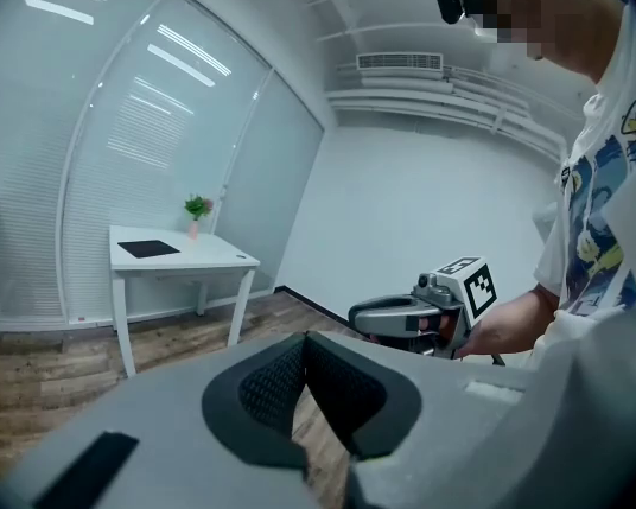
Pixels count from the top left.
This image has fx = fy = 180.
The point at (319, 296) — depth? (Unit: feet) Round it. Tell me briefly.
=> 8ft.
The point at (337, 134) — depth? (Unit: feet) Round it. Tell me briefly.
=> 7ft.
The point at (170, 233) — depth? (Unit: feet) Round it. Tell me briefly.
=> 3ft.
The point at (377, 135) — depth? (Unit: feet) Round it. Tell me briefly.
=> 7ft.
